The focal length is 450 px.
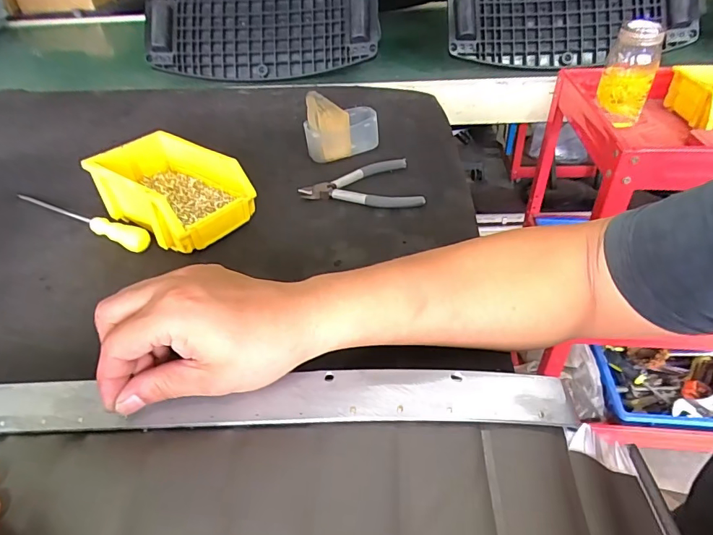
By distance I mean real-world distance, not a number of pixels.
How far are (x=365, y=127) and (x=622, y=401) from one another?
92.2 cm

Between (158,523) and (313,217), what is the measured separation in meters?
0.335

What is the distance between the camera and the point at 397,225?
488 millimetres

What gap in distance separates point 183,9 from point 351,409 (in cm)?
107.4

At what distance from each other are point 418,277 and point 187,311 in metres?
0.153

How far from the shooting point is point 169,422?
282 mm

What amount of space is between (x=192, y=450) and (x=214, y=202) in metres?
0.293

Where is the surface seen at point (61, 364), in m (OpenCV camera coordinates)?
(-0.231, 0.075, 0.353)

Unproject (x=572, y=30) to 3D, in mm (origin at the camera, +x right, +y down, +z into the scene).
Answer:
(469, -516, 981)

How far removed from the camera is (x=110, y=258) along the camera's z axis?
464 mm

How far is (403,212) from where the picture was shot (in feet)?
1.665

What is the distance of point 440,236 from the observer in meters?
0.461

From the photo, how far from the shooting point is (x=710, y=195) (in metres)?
0.278

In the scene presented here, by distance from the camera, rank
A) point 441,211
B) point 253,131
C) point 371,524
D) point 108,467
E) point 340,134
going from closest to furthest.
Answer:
point 371,524 → point 108,467 → point 441,211 → point 340,134 → point 253,131

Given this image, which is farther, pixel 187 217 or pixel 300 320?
pixel 187 217

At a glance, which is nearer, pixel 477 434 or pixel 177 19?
pixel 477 434

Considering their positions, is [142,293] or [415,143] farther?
[415,143]

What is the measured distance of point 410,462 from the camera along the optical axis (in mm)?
257

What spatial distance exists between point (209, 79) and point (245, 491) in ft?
3.216

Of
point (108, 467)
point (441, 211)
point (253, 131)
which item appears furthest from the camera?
point (253, 131)

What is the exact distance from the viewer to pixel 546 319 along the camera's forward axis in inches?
12.98

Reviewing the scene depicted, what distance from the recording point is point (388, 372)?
0.980ft

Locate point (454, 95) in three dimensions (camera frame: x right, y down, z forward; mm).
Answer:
(198, -348, 911)
